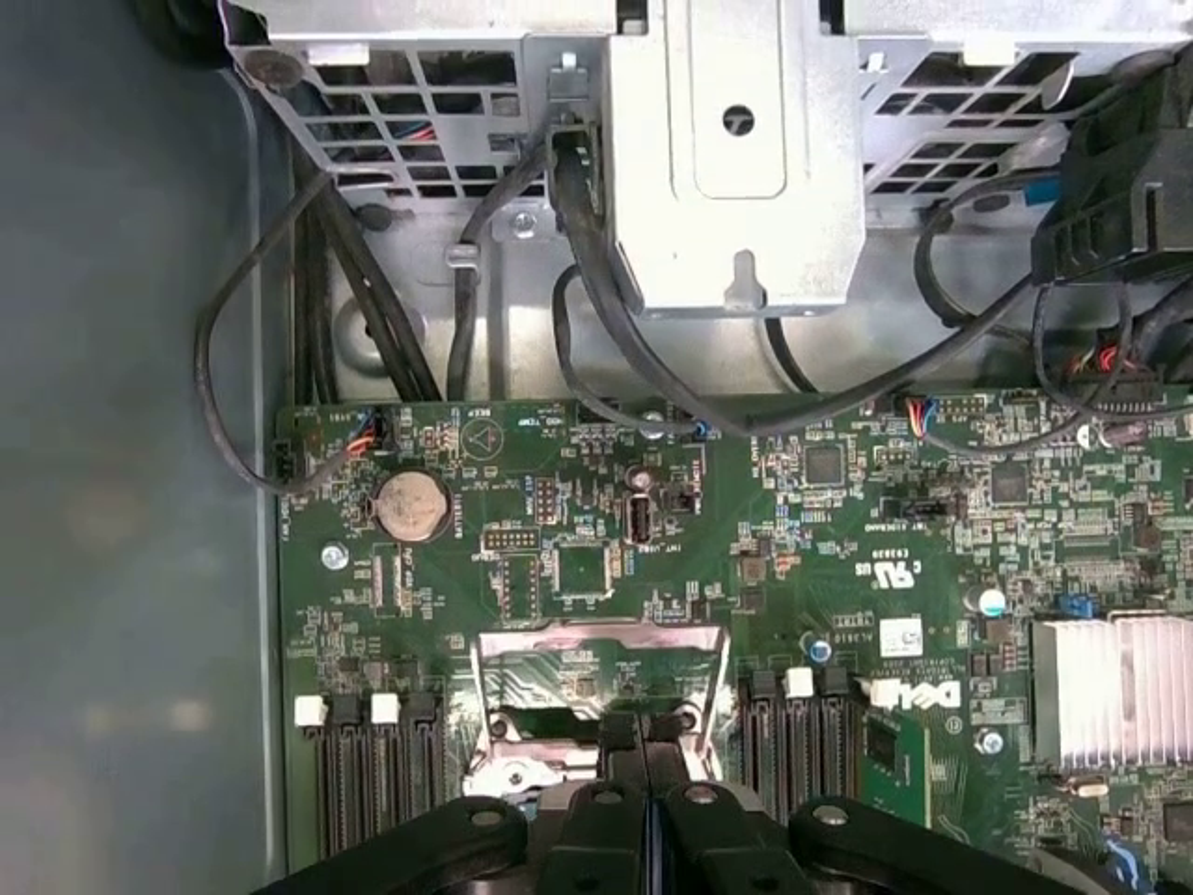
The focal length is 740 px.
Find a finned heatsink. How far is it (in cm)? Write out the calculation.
Position in the image: (1111, 679)
Edges: (1112, 621), (1117, 764)
Apparent size = √((1117 − 1112)² + (764 − 621)²) = 143 px
Real size ≈ 4.3 cm
Depth = focal length × real size / apparent size = 740 × 4.3 / 143 = 22.3 cm
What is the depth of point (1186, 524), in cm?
22.9
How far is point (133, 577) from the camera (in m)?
0.147
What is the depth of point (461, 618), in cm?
21.8
